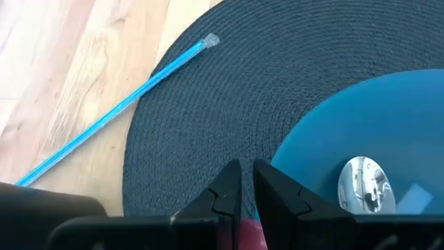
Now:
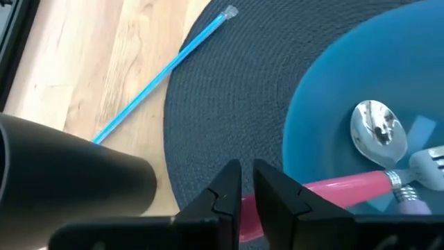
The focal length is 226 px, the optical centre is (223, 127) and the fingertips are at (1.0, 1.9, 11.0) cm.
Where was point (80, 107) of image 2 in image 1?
[21, 127]
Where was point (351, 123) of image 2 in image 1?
[339, 179]
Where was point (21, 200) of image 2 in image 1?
out of view
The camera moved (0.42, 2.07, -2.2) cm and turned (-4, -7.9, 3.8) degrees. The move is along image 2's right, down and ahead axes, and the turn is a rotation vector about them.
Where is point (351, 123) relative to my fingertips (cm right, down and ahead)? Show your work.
Match in image 1: (339, 179)
Lens distortion: small
Without the rotation = (339, 179) rotated by (4, 7.9, -3.8) degrees = (383, 157)
Disparity in y = 157 - 123 = 34 px
Pixels from centre = 157 - 127 = 30 px
Depth = (focal length * move down - pixels from centre * move ahead) / disparity = (226 * 2.07 - 30 * (-2.2)) / 34 = (467.82 - (-66)) / 34 = 533.82 / 34 = 15.7 cm
Right of the camera = (x - centre x) * depth / focal length = (351 - 223) * 15.7 / 226 = 8.9 cm
Down from the camera = (y - centre y) * depth / focal length = (123 - 127) * 15.7 / 226 = -0.3 cm
From the fingertips = (right, down, depth) - fingertips = (8.9, -0.3, 15.7) - (1.0, 1.9, 11.0) = (7.9, -2.2, 4.7) cm
Between the fingers? no
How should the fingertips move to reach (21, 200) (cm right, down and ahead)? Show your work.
Match in image 1: out of view, so can't triangulate
Depth ~ 9.7 cm
Right of the camera ~ -8.8 cm
Down from the camera ~ 3.1 cm
From the fingertips = (right, down, depth) - fingertips = (-8.8, 3.1, 9.7) - (1.0, 1.9, 11.0) = (-9.8, 1.2, -1.3) cm
Between the fingers? no
